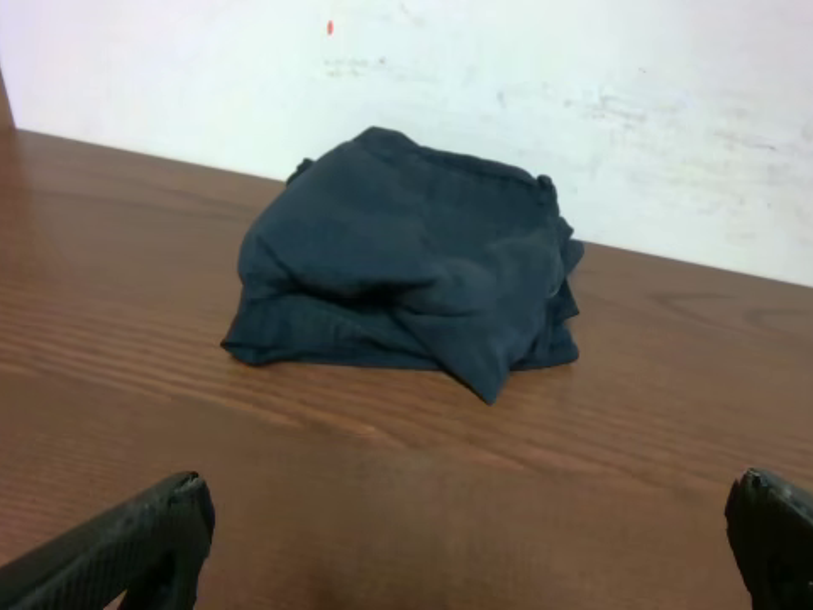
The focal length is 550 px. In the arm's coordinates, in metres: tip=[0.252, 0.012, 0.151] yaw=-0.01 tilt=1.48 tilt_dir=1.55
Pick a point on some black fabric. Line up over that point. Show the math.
Black fabric: pixel (410, 253)
Going straight down, the gripper lands: below the image
Error right in the image ~ -0.025 m
Error up in the image ~ 0.249 m
Image right, in the arm's axes = (cos(yaw), sin(yaw)) = (cos(-0.01), sin(-0.01)) = (1.000, -0.010)
Image up, in the arm's axes = (-sin(yaw), cos(yaw)) = (0.010, 1.000)
Move = error right * image right + error up * image up = -0.025 * (1.000, -0.010) + 0.249 * (0.010, 1.000) = (-0.023, 0.249) m
Goal = tip + move = (0.252, 0.012) + (-0.023, 0.249) = (0.229, 0.261) m
Distance to move = sqrt((-0.023)**2 + 0.249**2) = 0.250 m
Lined up before moving (within 0.02 m)? 0.250 >= 0.02, so no
